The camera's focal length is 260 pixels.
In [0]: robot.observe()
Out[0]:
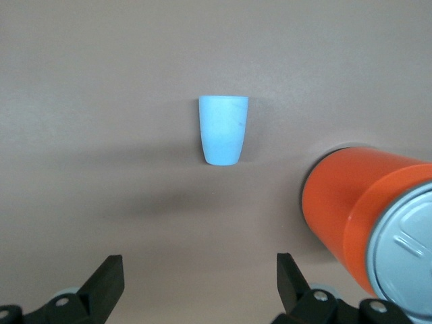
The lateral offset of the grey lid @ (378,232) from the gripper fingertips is eighteen centimetres right.
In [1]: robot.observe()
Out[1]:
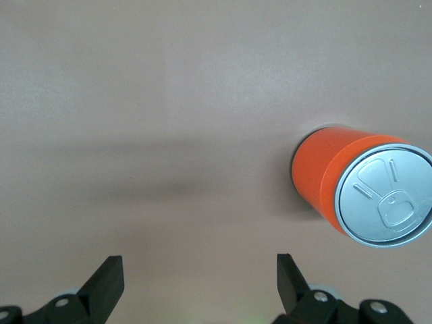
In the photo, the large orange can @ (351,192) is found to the right of the gripper.
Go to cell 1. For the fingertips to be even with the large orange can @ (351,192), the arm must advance twenty-two centimetres.
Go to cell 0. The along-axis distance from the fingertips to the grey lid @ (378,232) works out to ten centimetres.
